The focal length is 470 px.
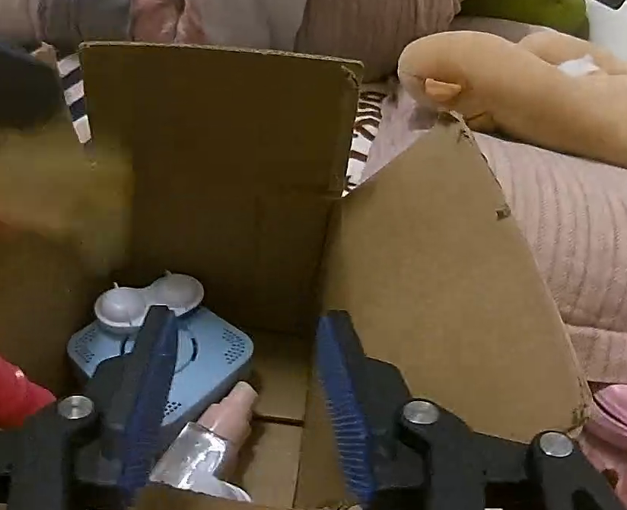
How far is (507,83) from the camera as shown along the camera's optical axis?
0.39m

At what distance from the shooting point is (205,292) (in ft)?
0.91

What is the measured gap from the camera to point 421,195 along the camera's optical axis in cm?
17.8

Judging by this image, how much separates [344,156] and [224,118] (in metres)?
0.06

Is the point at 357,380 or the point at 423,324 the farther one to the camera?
the point at 423,324

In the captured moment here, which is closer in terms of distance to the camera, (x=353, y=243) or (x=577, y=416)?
(x=577, y=416)

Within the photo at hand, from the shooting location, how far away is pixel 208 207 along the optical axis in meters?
0.24

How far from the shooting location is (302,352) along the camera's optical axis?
28.8 centimetres

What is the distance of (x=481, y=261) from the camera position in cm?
13.8

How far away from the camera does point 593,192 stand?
0.31 m

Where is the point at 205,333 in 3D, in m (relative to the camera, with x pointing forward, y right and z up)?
(0.247, -0.057, -0.043)

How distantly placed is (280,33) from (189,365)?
19.55 inches

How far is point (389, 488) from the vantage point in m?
0.07

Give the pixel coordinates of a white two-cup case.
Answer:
[151, 296]

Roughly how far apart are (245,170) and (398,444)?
17.0cm

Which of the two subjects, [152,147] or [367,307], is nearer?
[367,307]

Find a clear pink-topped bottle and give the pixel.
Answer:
[211,437]

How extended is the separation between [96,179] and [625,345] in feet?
1.13

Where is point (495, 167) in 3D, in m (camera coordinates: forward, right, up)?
(0.334, 0.140, 0.062)
